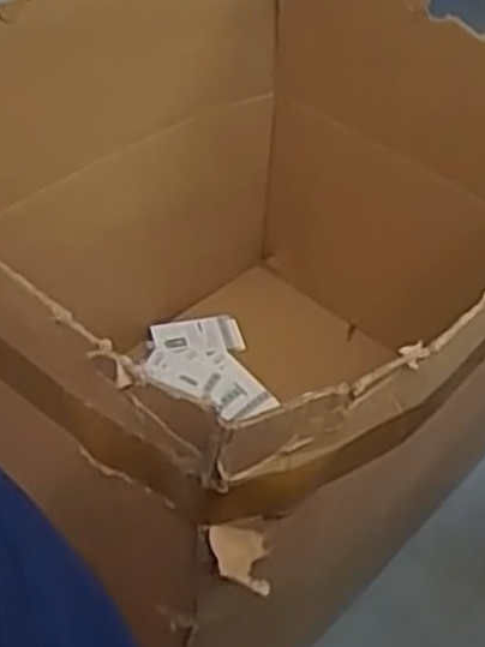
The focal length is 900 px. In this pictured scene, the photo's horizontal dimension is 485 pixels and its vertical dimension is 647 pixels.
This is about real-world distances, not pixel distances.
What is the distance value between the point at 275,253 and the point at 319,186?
0.17 meters

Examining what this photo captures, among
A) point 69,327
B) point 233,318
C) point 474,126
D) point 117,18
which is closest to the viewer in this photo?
point 69,327

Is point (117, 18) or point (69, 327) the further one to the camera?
point (117, 18)

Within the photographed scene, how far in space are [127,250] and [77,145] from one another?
225 mm

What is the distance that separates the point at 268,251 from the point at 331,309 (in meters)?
0.16

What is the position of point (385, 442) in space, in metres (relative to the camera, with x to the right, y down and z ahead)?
(0.121, 0.099, 0.755)

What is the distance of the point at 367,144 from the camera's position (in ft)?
4.69

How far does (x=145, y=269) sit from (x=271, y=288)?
0.28 metres

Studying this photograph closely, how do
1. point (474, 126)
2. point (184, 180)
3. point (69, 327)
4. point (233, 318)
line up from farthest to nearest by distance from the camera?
point (233, 318) → point (184, 180) → point (474, 126) → point (69, 327)

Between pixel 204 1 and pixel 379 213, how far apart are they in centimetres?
46.9

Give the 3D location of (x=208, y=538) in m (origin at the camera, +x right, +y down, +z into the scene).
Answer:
(-0.026, 0.167, 0.719)

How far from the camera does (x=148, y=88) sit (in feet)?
4.11

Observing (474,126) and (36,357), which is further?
(474,126)

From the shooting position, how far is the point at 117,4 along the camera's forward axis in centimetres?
112.6

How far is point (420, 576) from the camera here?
4.230 feet

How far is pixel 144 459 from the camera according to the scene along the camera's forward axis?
0.72 metres

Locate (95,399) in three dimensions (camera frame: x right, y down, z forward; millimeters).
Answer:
(-112, 57, 706)

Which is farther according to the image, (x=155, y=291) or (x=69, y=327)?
(x=155, y=291)

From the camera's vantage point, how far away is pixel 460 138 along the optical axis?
1307mm

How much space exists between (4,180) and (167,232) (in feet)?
1.14

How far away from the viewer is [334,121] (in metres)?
1.42

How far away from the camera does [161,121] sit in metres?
1.31

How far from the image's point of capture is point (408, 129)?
1365 mm
